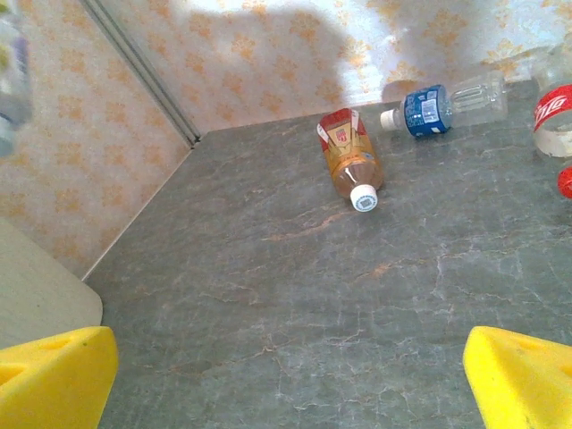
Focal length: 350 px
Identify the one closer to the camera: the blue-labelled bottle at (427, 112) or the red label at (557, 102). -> The red label.
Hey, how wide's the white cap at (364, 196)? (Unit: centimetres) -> 3.0 centimetres.
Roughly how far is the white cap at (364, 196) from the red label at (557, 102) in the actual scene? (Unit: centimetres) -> 21.8 centimetres.
